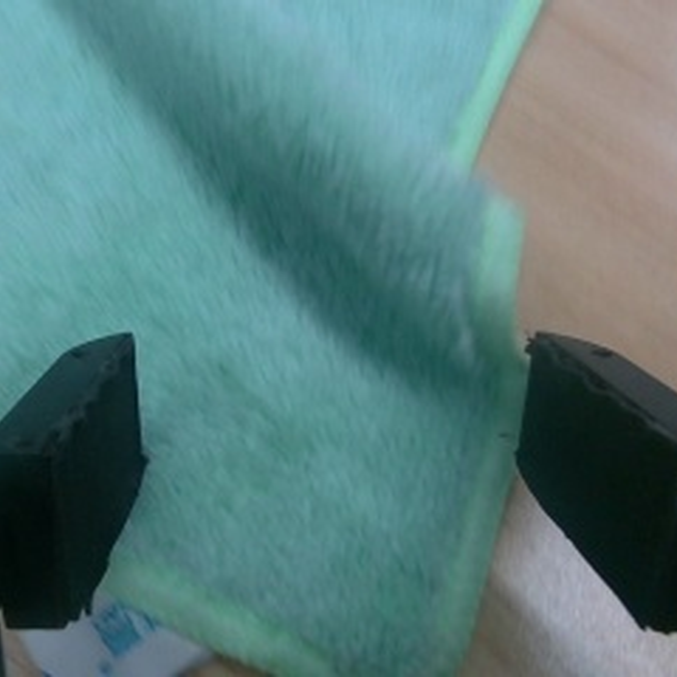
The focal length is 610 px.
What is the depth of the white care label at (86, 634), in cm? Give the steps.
Actual span ≈ 2.6 cm
Edge pixels: (21, 634), (173, 634)
Span in pixels = 173 − 21 = 152 px
Distance = focal length × actual span / span in pixels = 610 × 2.6 / 152 = 10.4 cm
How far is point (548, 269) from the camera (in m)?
0.12
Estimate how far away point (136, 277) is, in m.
0.11
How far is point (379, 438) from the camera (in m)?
0.10
